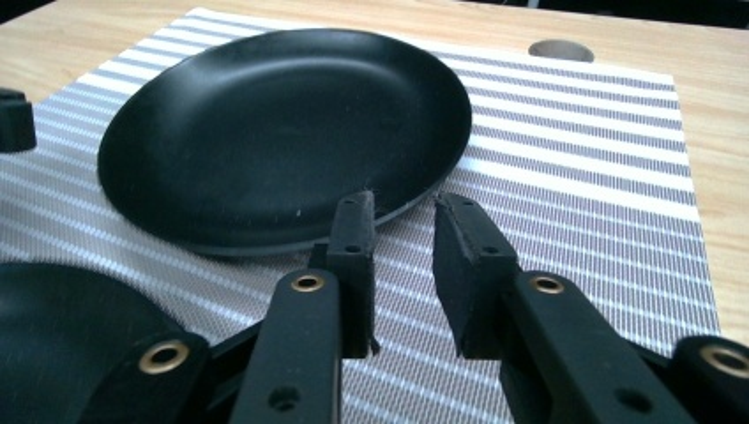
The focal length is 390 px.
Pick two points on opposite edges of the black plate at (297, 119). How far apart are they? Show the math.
Real size ≈ 20.2 cm
Edge pixels: (100, 182), (466, 100)
Size in the image = √((466 − 100)² + (182 − 100)²) = 375 px
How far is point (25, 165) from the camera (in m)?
0.25
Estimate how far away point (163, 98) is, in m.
0.26
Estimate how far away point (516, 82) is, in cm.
28.5
